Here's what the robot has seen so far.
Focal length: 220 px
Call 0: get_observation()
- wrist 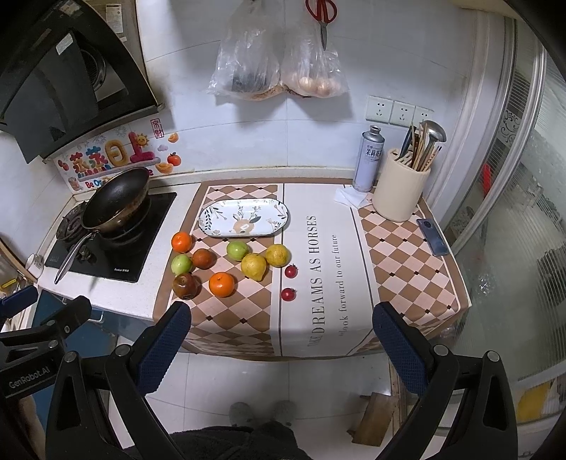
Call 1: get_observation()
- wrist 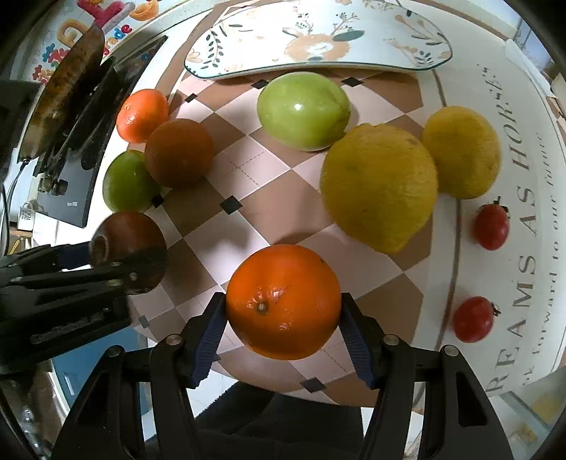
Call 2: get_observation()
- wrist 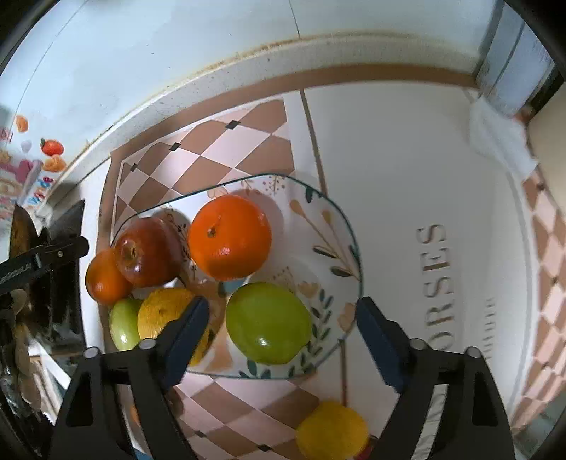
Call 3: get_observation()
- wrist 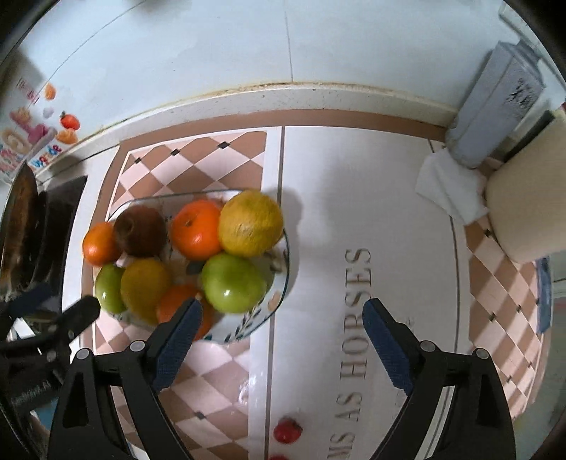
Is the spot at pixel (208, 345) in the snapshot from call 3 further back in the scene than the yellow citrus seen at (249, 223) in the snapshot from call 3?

Yes

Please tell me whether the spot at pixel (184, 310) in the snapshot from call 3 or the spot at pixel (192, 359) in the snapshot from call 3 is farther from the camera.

The spot at pixel (192, 359) in the snapshot from call 3, by depth.

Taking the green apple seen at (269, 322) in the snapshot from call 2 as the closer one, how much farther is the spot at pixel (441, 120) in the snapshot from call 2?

by 46 mm

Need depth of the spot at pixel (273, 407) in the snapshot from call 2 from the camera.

It's about 160 mm away.

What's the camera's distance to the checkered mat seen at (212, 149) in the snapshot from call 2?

Estimated at 217 mm.

